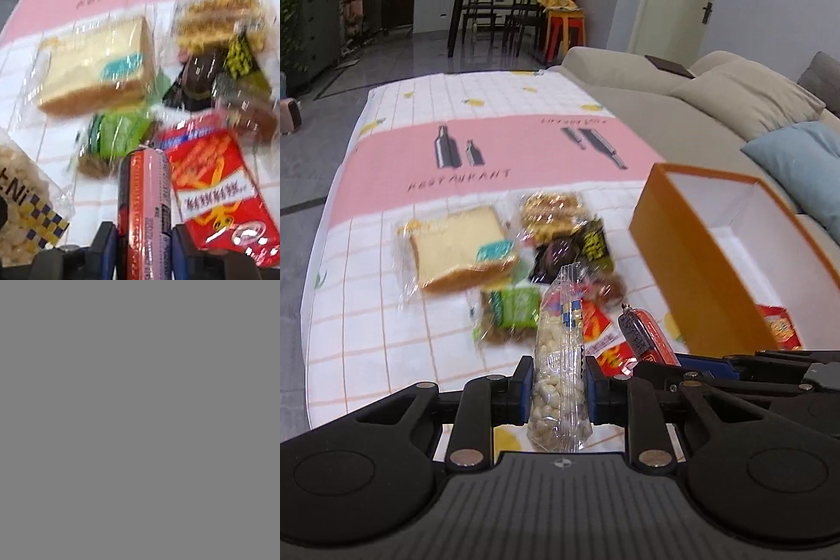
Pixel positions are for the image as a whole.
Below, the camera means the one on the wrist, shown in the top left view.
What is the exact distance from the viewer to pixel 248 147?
0.944 ft

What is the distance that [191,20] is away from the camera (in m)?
0.367

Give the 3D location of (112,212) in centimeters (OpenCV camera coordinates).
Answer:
(-2.1, 5.5, 29.0)

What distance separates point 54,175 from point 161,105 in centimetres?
11.3

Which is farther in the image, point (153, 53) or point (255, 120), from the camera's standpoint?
point (153, 53)

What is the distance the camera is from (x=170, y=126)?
0.318 m

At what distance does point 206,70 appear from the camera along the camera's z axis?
1.030 ft

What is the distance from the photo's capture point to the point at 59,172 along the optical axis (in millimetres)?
332

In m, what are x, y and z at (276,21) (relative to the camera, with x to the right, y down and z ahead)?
(0.140, -0.122, 0.368)

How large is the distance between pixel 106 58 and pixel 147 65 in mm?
43

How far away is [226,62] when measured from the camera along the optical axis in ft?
0.970

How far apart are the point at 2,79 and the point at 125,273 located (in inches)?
15.50

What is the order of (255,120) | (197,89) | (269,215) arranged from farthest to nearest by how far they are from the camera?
(197,89), (255,120), (269,215)

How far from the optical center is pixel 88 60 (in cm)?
37.1

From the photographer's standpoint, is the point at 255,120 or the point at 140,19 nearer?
the point at 255,120

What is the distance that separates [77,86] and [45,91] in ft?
0.122

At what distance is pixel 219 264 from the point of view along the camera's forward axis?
0.093 m
